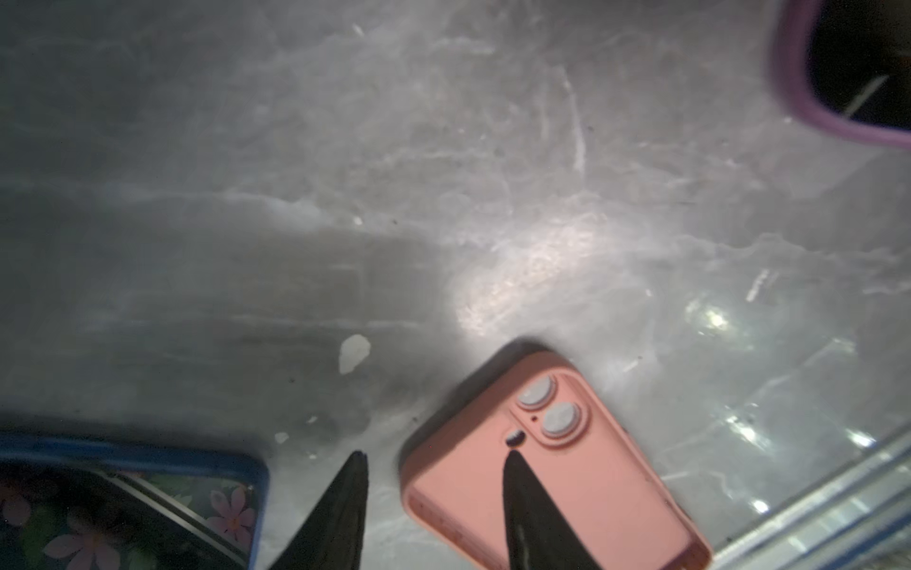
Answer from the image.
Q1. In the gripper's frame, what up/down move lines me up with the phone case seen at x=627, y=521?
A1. Down 2.5 in

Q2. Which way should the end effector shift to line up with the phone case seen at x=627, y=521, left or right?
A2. Right

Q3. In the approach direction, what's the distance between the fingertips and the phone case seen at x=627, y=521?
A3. 0.8 in

